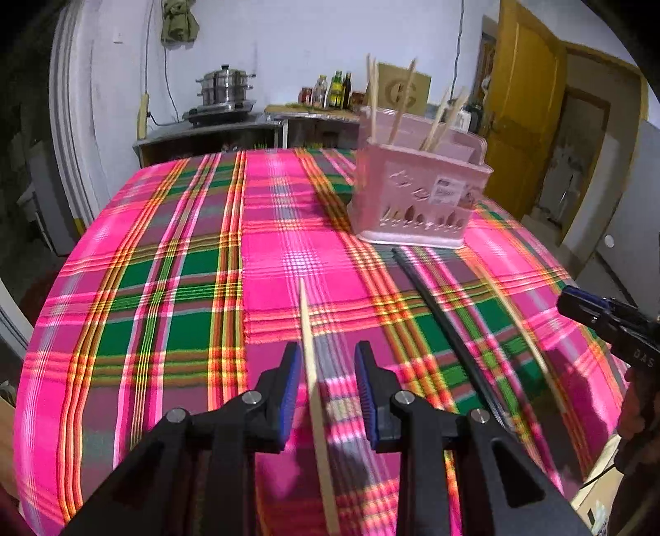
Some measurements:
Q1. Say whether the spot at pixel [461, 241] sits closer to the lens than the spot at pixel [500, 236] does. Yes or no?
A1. yes

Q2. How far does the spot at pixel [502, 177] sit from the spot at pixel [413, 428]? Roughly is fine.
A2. Roughly 1.92 metres in a straight line.

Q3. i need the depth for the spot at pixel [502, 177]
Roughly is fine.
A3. I'd estimate 1.34 metres.

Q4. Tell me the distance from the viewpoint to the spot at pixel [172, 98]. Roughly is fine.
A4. Approximately 1.00 metres.

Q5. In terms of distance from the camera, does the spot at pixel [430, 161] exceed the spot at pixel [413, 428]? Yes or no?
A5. yes

